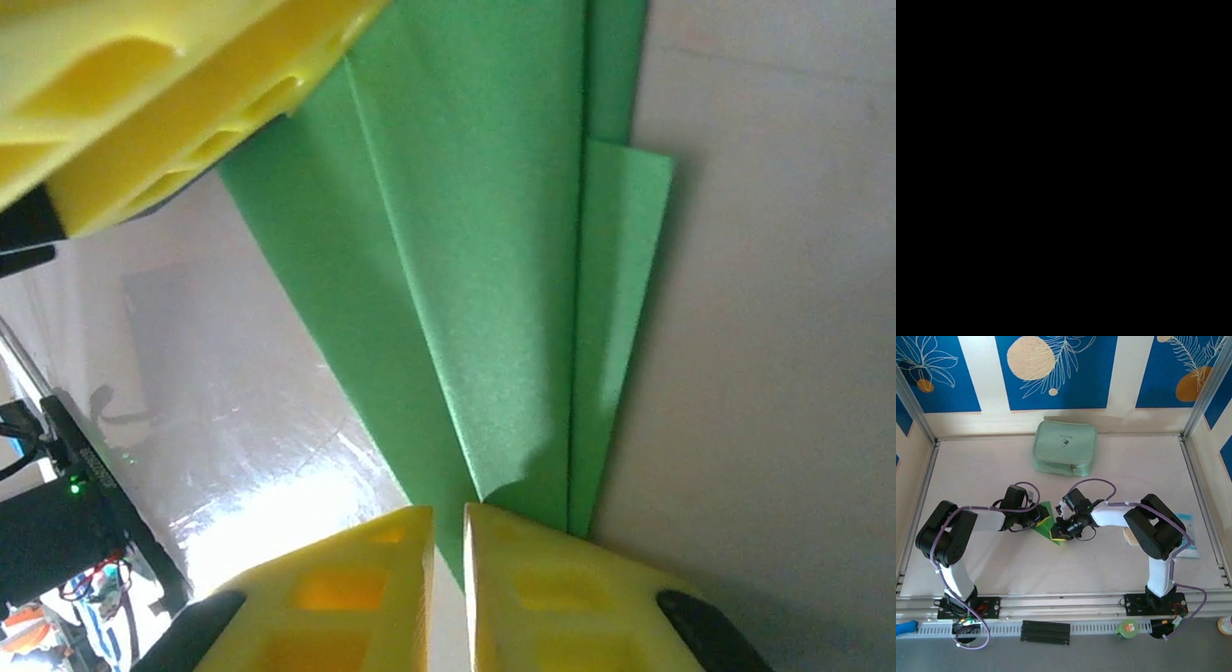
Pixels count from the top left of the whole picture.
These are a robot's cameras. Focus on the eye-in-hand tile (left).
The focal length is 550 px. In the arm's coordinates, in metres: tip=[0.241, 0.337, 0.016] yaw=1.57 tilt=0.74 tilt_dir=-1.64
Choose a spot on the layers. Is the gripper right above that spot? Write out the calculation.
Layers: at (490, 280)
Going straight down, the gripper lands at: (468, 520)
Error right in the image ≈ 0.005 m
Error up in the image ≈ 0.046 m
Image right, in the arm's axes = (cos(yaw), sin(yaw)) = (cos(1.57), sin(1.57)) = (0.001, 1.000)
Image up, in the arm's axes = (-sin(yaw), cos(yaw)) = (-1.000, 0.001)
Move = error right · image right + error up · image up = 0.005 · (0.001, 1.000) + 0.046 · (-1.000, 0.001) = (-0.046, 0.005) m
Target = tip + move = (0.241, 0.337) + (-0.046, 0.005) = (0.195, 0.342) m
Length of the move = √((-0.046)² + 0.005²) = 0.046 m
Lined up (within 0.02 m)? 0.046 ≥ 0.02, so no
